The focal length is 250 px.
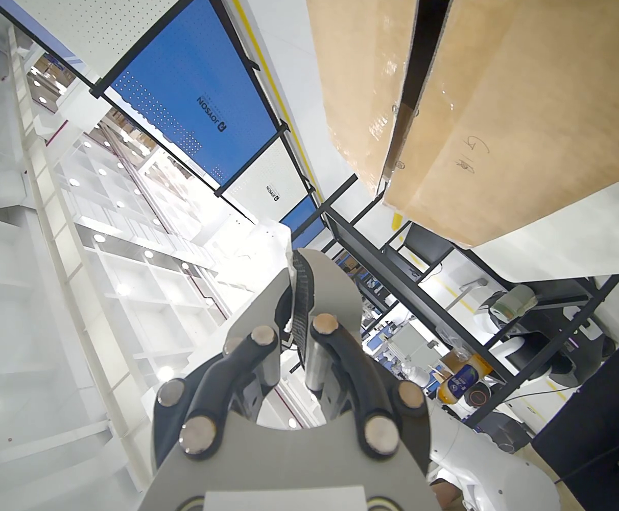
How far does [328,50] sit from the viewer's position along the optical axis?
218 mm

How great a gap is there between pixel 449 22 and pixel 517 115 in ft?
0.199

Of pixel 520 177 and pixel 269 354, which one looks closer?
pixel 269 354

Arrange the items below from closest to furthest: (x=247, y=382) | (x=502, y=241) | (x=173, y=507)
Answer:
(x=173, y=507) → (x=247, y=382) → (x=502, y=241)

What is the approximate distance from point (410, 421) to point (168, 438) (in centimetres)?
6.0

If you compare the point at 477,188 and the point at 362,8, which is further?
the point at 477,188

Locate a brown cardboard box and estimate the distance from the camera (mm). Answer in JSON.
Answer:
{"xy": [493, 113], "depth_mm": 138}

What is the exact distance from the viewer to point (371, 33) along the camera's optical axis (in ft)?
0.504

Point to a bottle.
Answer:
[463,381]

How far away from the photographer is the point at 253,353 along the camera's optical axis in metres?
0.076

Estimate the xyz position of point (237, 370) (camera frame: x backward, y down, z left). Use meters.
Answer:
(-0.070, 0.034, 0.021)

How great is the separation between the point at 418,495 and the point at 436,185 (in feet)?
0.807

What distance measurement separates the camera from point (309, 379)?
92 mm

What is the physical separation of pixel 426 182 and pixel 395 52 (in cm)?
13.3

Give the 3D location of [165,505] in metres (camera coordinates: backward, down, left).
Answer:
(-0.043, 0.049, 0.028)

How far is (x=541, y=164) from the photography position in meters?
0.142

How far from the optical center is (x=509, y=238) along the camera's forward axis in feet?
1.598

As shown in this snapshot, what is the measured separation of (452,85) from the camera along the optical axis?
14.1 centimetres

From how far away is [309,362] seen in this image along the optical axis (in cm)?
8.9
